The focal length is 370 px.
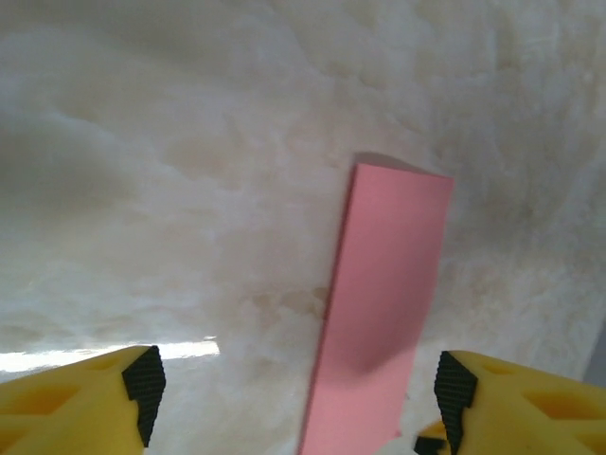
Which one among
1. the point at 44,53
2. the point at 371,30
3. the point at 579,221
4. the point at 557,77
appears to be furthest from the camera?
the point at 579,221

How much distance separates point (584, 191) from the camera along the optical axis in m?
0.39

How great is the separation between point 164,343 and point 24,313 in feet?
0.17

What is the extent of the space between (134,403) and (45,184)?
81 mm

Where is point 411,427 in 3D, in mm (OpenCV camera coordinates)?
(95, 162, 305)

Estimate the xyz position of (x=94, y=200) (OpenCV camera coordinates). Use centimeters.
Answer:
(-7.1, -1.1, 13.0)

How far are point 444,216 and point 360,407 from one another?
5.63 inches

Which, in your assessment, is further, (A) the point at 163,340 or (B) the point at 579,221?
(B) the point at 579,221

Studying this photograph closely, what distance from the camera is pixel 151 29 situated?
4.98 inches

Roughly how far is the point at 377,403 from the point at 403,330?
0.06m

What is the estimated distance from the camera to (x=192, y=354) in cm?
16.9

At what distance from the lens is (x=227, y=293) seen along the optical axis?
171 mm

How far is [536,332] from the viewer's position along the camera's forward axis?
0.42 metres

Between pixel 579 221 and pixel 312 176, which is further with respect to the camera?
pixel 579 221

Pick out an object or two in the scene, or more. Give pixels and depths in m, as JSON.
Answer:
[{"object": "paper", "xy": [383, 303], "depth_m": 0.241}]

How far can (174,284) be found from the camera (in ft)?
0.51

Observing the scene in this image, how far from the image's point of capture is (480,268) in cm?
30.3

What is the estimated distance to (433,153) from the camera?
230 mm
